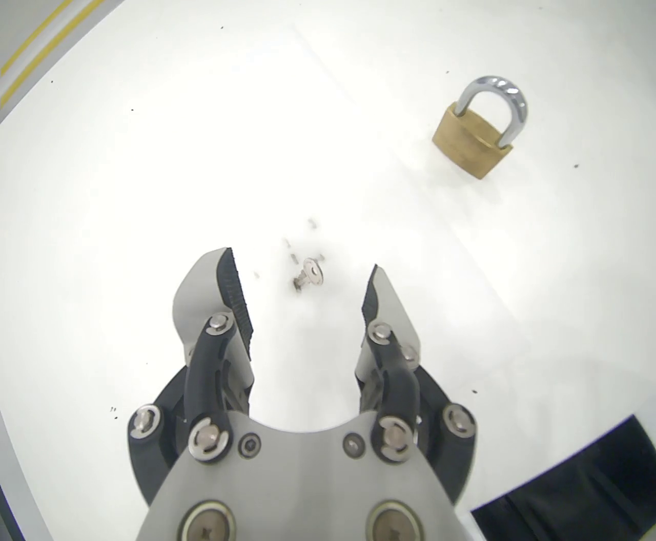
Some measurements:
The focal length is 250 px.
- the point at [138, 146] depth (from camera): 8.8 inches
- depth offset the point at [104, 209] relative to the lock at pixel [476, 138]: 3.2 inches
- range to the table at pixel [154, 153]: 8.7 inches
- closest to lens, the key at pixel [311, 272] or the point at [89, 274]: the key at pixel [311, 272]
